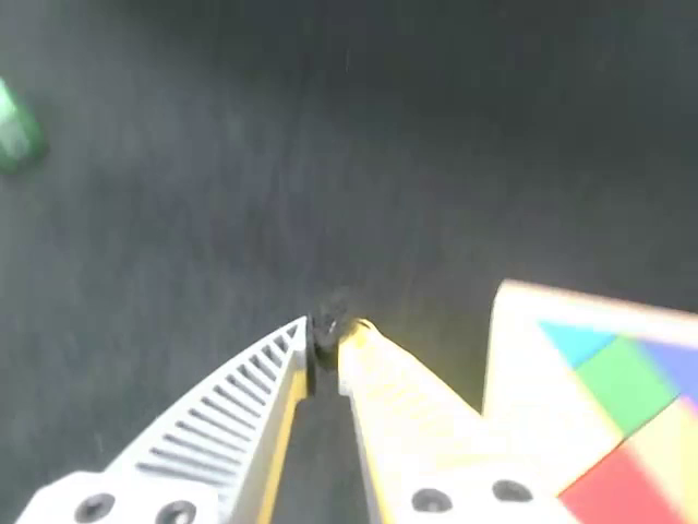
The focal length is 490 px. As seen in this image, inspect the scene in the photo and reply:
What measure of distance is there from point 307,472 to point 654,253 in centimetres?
21.2

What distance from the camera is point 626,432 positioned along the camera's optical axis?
229mm

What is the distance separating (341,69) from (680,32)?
22.4 cm

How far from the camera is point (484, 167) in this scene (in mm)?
291

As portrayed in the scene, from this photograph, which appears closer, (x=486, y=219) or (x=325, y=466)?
(x=325, y=466)

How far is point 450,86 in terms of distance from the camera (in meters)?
0.32

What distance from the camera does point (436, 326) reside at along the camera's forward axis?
256 millimetres

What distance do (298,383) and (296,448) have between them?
0.14 meters

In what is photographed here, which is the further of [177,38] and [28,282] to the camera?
[177,38]

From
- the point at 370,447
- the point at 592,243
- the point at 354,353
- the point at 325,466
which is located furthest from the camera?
the point at 592,243

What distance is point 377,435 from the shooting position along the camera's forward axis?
0.09 meters

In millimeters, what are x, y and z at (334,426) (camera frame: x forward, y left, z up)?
(239, 1, -82)

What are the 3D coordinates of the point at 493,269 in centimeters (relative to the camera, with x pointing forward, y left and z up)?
(26.6, -8.4, -0.7)

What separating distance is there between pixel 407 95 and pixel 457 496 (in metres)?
0.28

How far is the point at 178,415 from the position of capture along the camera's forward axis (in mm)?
92

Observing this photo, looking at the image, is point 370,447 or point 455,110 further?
point 455,110

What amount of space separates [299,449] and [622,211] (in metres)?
0.21

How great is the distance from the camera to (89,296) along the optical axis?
0.890 ft

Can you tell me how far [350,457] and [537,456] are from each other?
0.09m

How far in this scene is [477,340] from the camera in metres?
0.25

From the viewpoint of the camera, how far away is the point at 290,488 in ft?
0.75

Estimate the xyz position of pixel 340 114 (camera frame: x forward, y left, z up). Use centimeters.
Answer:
(31.1, -0.2, 8.9)

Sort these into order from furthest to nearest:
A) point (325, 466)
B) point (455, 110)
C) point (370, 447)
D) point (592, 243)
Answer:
point (455, 110), point (592, 243), point (325, 466), point (370, 447)
